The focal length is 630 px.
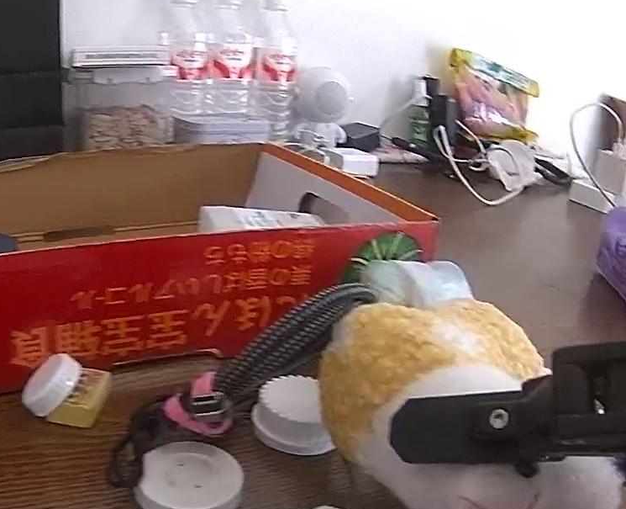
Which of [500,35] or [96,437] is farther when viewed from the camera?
[500,35]

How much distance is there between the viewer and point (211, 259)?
287 mm

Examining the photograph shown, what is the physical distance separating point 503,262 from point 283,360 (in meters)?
0.367

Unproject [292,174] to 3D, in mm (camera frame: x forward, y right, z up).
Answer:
(490, -15, 62)

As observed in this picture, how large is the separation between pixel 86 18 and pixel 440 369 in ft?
2.265

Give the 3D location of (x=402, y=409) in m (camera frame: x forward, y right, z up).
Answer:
(0.170, 0.025, -0.042)

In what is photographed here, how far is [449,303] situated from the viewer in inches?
9.15

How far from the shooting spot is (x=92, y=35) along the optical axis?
72.1 cm

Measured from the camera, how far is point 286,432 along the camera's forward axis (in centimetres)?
24.8

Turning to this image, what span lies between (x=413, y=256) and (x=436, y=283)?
51 mm

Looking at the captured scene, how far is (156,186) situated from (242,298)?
0.222m

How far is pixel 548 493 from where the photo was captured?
14.9 centimetres

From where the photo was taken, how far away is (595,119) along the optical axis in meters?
1.208

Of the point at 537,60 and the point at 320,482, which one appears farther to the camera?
the point at 537,60

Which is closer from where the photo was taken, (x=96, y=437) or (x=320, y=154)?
(x=96, y=437)

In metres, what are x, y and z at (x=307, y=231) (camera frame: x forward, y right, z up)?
(0.309, -0.003, 0.011)

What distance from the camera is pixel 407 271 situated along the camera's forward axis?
30.8 centimetres

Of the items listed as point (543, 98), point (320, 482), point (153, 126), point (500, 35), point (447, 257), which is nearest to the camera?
point (320, 482)

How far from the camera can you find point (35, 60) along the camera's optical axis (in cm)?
60.1

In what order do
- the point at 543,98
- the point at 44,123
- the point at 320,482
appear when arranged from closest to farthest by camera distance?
1. the point at 320,482
2. the point at 44,123
3. the point at 543,98

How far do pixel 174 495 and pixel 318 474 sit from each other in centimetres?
6.2

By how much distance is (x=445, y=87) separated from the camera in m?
0.991

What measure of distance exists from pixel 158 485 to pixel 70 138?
55.9 cm
